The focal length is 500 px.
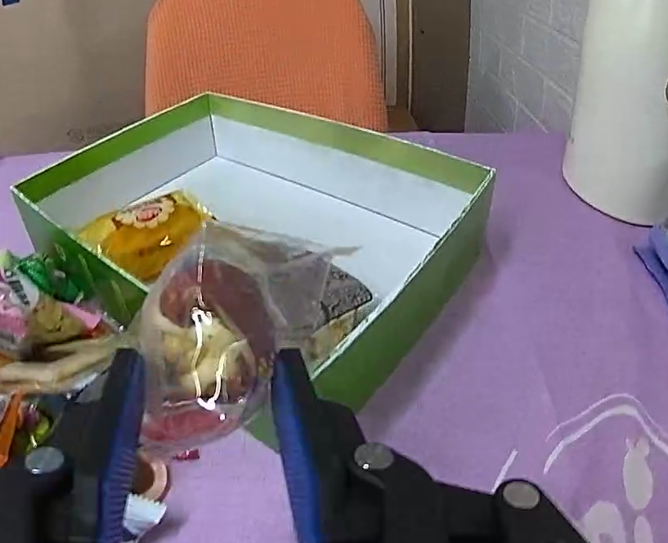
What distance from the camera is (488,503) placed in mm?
75

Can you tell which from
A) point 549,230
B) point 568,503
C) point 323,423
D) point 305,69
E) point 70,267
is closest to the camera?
point 323,423

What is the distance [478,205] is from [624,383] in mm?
144

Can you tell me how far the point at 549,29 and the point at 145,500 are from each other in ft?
2.49

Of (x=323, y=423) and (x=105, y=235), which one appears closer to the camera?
(x=323, y=423)

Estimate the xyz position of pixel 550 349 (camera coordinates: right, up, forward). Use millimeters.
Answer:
(135, -48, 288)

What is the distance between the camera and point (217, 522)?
0.20 meters

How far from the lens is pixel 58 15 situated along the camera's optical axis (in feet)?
2.26

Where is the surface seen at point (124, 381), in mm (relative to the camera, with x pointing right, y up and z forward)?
(-41, -23, 93)

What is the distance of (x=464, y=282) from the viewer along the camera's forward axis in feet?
1.10

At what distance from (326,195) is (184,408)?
0.32 metres

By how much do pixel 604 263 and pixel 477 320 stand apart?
0.431ft

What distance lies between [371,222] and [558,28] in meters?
0.49

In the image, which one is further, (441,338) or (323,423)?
(441,338)

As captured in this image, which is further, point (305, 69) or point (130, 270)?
point (305, 69)

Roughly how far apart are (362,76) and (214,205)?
40.6 centimetres

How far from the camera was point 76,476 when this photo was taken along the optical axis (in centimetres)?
6.7

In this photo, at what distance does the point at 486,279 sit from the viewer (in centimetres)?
33.7

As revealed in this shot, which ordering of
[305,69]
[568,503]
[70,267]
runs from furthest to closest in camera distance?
[305,69]
[70,267]
[568,503]

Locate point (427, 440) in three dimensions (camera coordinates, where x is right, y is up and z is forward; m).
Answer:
(0.050, -0.084, 0.244)

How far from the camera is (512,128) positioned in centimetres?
85.9

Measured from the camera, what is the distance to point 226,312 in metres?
0.12

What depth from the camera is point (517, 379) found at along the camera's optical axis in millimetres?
271
